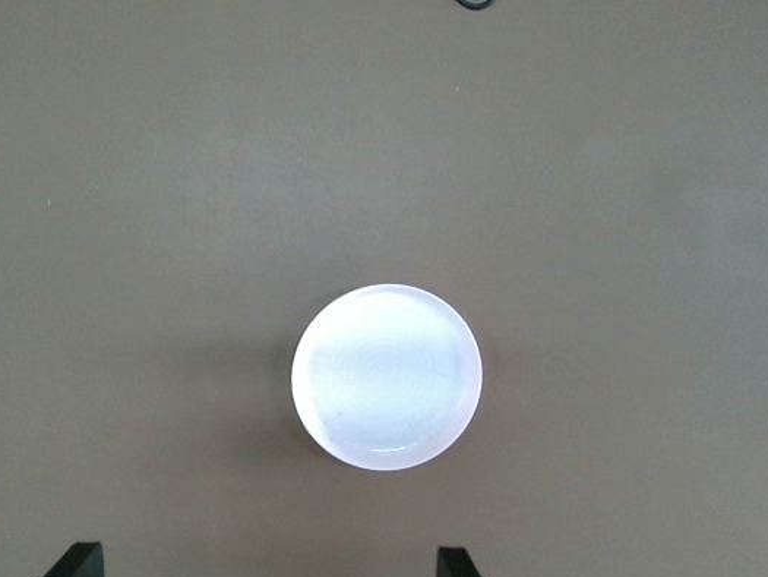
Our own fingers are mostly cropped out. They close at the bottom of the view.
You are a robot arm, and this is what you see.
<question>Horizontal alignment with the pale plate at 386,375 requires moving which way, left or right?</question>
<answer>Right</answer>
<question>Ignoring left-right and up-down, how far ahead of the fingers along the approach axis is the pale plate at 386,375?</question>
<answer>404 mm</answer>
